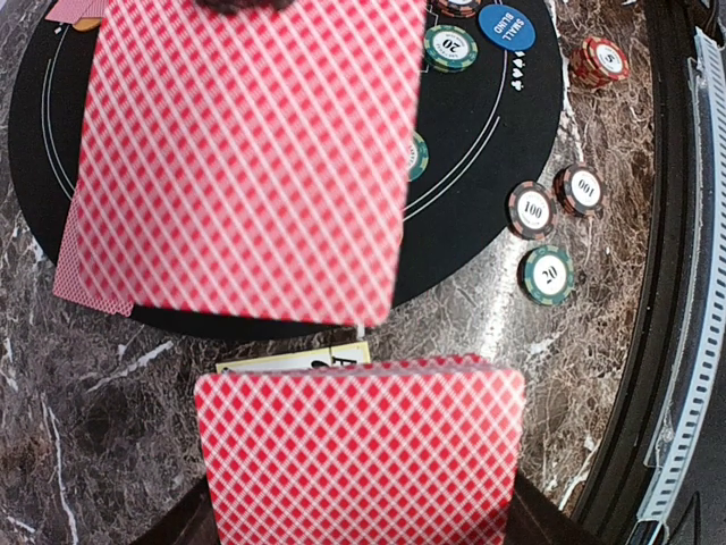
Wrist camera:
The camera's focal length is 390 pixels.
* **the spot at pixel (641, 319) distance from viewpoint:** 243 millimetres.
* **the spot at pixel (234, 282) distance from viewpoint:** 60 millimetres.
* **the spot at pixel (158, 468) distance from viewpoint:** 228 millimetres.
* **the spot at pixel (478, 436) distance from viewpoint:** 67 millimetres.
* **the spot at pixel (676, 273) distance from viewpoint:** 246 millimetres.
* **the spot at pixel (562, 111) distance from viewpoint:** 249 millimetres.
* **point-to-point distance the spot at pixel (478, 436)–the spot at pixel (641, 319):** 266 millimetres.
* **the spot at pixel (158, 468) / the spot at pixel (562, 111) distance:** 395 millimetres.
